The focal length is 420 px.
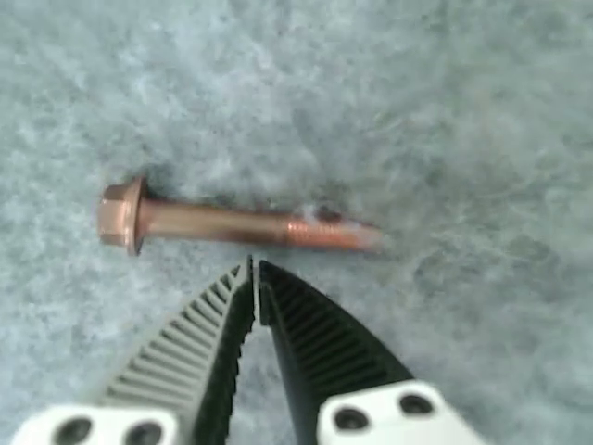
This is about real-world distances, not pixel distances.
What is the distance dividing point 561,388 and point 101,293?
159 mm

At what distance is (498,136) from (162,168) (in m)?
0.10

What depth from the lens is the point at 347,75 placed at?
0.11 meters

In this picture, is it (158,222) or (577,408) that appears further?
(577,408)

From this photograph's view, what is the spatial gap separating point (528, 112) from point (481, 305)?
6.1 cm

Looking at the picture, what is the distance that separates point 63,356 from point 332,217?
9.7 centimetres

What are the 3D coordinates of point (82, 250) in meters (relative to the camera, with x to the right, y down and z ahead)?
(-0.063, 0.008, 0.124)

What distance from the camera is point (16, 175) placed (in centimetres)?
11.6

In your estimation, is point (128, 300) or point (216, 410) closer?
point (216, 410)

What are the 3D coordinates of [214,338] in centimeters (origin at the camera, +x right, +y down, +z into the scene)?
(-1.8, 2.6, 9.4)

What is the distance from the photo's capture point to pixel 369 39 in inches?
4.37

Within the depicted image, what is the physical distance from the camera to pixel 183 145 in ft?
0.38

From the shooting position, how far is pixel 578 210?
0.13 metres

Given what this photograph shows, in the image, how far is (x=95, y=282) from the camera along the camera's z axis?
0.13m

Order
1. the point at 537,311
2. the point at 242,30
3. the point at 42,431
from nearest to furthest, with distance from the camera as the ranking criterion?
the point at 42,431
the point at 242,30
the point at 537,311

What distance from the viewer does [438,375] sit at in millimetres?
143

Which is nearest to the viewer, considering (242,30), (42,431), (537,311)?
(42,431)

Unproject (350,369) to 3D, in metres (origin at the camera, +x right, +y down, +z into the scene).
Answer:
(0.011, 0.030, 0.087)

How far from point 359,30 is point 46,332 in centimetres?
12.9

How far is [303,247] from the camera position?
127mm

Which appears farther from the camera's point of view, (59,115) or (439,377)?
(439,377)

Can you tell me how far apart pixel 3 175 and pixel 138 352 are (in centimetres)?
6.8

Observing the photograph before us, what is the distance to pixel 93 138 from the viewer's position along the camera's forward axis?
114 mm
